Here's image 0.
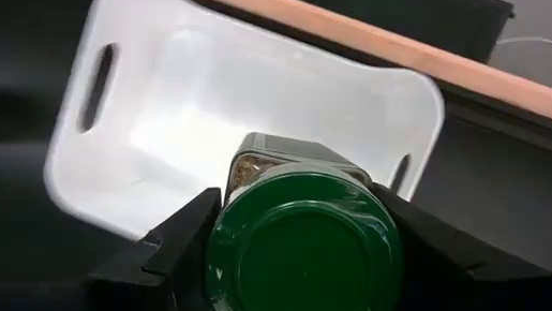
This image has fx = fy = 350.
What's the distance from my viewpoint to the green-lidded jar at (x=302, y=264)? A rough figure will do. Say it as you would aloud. Eight centimetres.
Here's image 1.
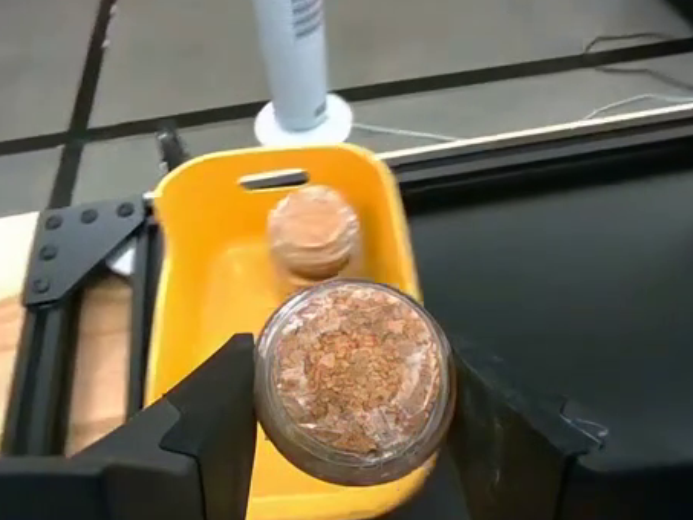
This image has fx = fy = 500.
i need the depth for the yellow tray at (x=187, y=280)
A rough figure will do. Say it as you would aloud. Twenty-three centimetres.
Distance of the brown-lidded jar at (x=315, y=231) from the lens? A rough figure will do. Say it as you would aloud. Twenty centimetres.
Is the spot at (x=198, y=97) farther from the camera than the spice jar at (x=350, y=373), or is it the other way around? The spot at (x=198, y=97).
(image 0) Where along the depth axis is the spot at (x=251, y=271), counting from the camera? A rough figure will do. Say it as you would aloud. Eight centimetres.
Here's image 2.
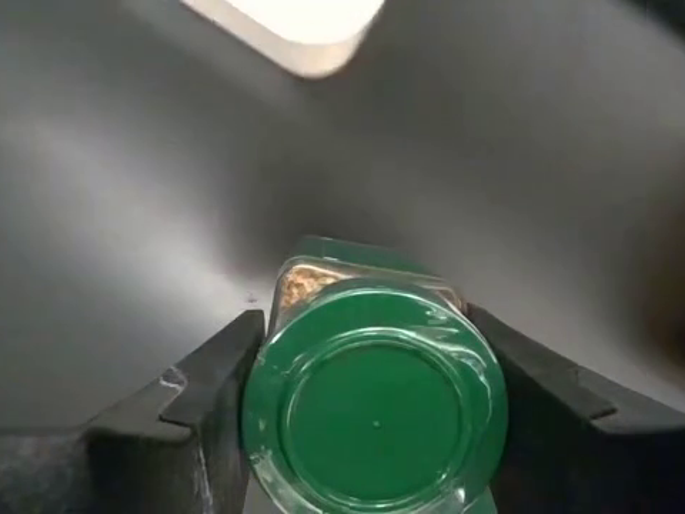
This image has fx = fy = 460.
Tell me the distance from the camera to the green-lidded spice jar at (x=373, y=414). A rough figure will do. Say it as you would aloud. Eight centimetres.
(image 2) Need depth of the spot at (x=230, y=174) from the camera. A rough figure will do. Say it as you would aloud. Twenty-three centimetres.
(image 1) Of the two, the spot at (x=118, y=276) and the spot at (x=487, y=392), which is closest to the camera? The spot at (x=487, y=392).
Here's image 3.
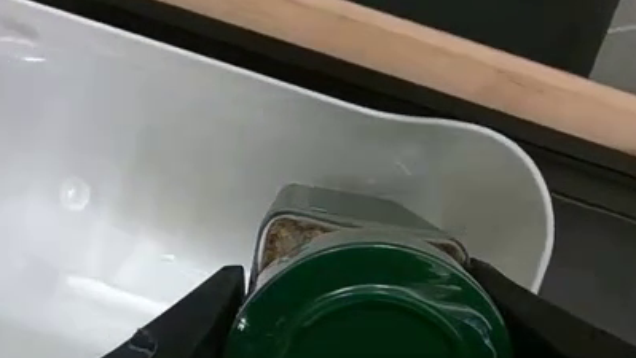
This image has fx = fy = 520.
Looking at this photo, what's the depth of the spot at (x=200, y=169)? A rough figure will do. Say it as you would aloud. Nineteen centimetres.
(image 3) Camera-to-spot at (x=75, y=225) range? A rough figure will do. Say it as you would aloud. Nineteen centimetres.
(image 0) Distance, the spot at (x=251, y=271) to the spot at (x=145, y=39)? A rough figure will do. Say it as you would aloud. Nineteen centimetres.
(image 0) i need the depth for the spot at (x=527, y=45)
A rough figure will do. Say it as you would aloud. One hundred one centimetres.
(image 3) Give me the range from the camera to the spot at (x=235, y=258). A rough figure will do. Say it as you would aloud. Nineteen centimetres.
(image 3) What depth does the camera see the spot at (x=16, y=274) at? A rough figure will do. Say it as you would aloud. Nineteen centimetres.
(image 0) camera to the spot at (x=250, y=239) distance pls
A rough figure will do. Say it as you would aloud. Eight centimetres.
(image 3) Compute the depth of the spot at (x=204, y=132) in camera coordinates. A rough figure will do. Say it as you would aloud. Eighteen centimetres.
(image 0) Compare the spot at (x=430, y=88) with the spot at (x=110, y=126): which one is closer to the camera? The spot at (x=430, y=88).
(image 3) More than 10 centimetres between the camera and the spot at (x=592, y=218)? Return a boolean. True
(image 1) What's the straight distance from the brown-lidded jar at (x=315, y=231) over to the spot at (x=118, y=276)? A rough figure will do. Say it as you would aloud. Thirteen centimetres.
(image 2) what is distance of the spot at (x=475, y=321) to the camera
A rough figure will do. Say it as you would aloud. Ten centimetres.
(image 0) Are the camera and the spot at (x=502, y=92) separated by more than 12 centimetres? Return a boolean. True
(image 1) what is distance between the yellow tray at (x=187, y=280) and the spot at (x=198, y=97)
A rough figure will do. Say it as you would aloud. One hundred fifty-six centimetres.
